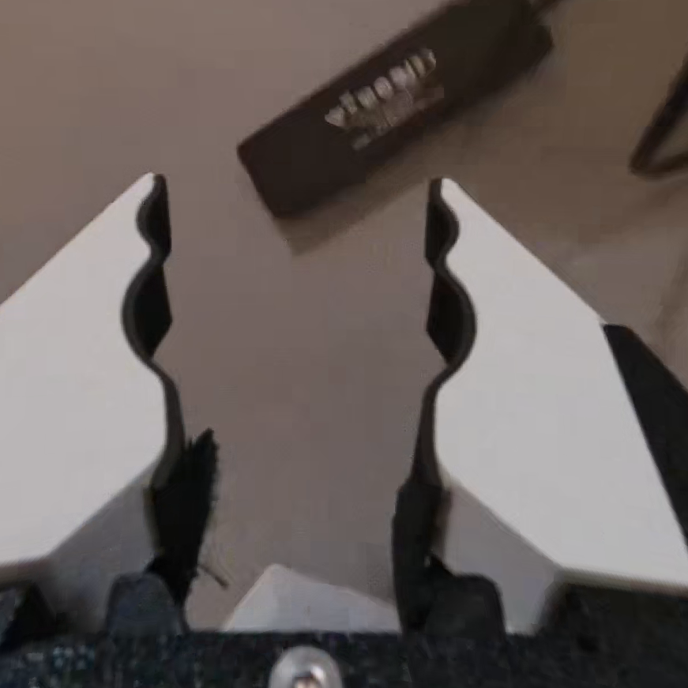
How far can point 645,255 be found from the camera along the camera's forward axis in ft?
0.700

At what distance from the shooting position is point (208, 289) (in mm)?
245

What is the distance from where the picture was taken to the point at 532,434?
8.0cm

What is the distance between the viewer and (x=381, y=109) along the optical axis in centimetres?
20.8

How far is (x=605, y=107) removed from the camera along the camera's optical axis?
204 mm

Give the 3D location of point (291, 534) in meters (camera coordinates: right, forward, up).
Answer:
(-0.022, 0.263, -0.070)

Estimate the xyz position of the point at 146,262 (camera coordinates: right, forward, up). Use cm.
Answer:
(-3.3, 10.1, 1.4)

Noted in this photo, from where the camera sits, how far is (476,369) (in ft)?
0.287

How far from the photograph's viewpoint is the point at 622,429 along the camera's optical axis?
81mm

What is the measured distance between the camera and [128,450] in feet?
0.243

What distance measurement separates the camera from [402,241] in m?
0.227
